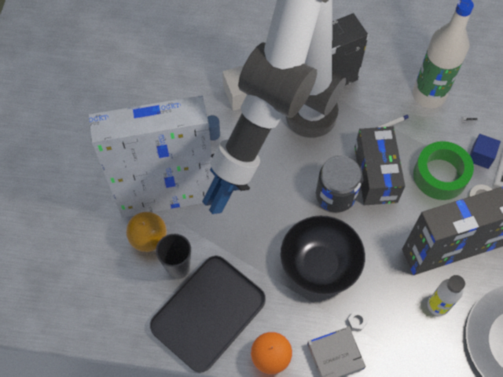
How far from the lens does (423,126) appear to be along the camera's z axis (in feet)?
5.200

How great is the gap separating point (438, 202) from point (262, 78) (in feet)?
1.895

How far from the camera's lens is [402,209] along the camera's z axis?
1.500m

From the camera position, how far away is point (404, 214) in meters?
1.495

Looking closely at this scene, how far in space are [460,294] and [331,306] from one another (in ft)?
0.807

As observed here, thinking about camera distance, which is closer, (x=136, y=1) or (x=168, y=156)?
(x=168, y=156)

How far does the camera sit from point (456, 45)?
1419mm

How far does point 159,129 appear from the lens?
1217mm

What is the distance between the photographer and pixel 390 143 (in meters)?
1.475

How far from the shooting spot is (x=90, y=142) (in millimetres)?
1567

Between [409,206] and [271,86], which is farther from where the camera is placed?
[409,206]

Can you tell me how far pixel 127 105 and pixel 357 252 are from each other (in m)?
0.597

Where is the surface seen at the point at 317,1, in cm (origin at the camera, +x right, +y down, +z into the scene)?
(9.6, -27.5, 107.0)

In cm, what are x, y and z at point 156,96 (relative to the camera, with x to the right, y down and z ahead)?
(-21.0, -20.3, 161.7)

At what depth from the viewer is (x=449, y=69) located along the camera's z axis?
57.97 inches

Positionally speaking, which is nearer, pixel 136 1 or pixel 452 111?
pixel 452 111

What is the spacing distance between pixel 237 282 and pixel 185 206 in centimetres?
19.7
